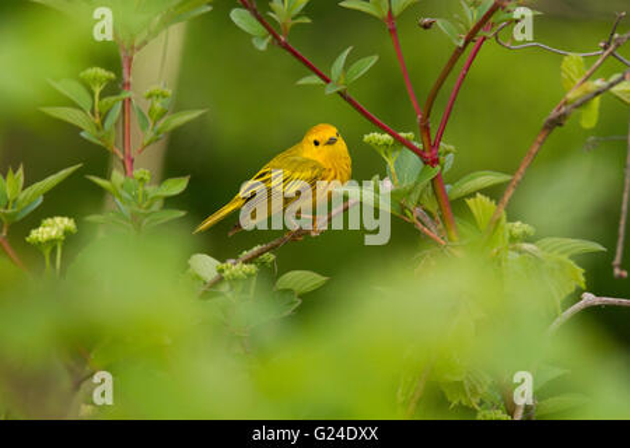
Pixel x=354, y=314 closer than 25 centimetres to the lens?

No

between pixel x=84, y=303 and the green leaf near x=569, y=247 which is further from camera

Farther: the green leaf near x=569, y=247

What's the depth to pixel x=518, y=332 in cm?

It's 68.2 centimetres away.

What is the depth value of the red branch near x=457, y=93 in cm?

Roughly 82.1 centimetres from the viewpoint.

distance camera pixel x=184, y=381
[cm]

Estimated at 60.3 centimetres.

